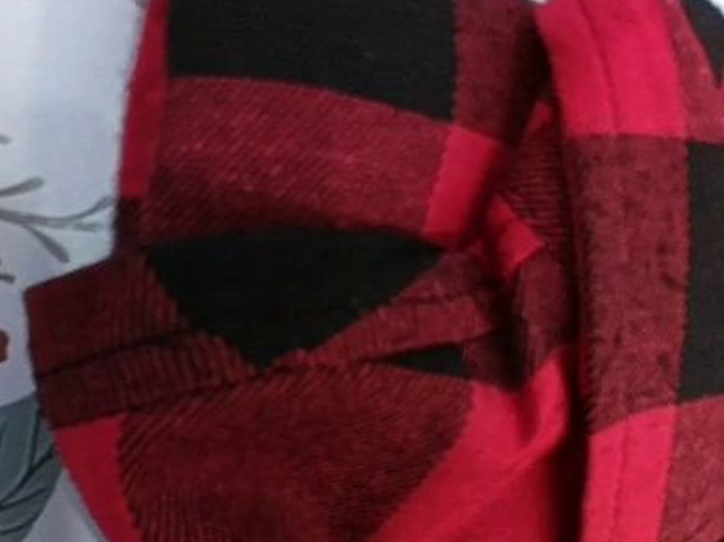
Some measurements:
Tell me if the surface at (541, 335) is nearer to the camera than 20 centimeters.
Yes.
distance from camera to the surface at (219, 73)? In centimeters, please.
7.0 centimeters.
What's the depth to the surface at (442, 453)? In centimeters, please.
6.9 centimeters.
Depth to the surface at (400, 394), please. In centimeters, please.
6.4 centimeters.
Tell me the distance between the camera and the surface at (407, 238). In centimeters, please.
7.6 centimeters.
Please report the distance between the lens and the surface at (420, 470). In centimeters, please.
7.0 centimeters.
Report the depth value at the surface at (181, 34). In centimeters, please.
7.0 centimeters.
